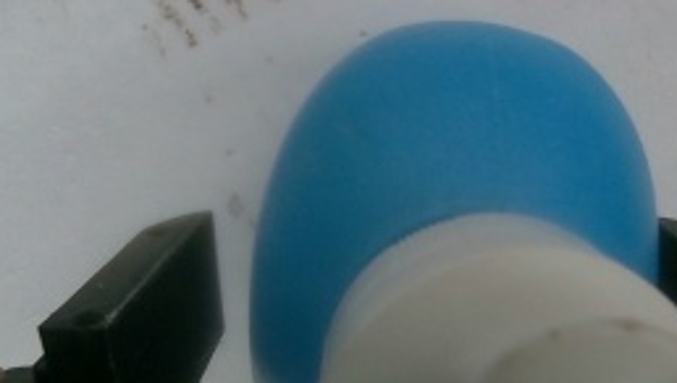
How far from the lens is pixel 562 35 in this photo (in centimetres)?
21.7

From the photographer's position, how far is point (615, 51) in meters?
0.217

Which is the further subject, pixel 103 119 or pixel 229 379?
pixel 229 379

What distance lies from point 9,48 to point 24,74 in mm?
10

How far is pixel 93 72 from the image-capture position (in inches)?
8.80

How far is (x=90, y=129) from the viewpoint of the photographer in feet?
0.747

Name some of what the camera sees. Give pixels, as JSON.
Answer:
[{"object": "bottle", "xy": [442, 163]}]

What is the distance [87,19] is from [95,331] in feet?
0.594

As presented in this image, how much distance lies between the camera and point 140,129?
0.745 feet

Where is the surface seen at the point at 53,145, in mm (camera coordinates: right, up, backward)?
(-111, 18, -229)

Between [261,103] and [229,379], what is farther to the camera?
[229,379]

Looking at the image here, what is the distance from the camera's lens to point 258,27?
0.718 feet

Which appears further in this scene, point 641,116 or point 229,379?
point 229,379

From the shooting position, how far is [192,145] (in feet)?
0.748

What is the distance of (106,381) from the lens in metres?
0.072

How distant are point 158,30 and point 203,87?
0.026 metres

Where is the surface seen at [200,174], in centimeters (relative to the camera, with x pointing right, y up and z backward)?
(-5.4, 0.6, -23.0)

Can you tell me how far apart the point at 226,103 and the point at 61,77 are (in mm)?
63
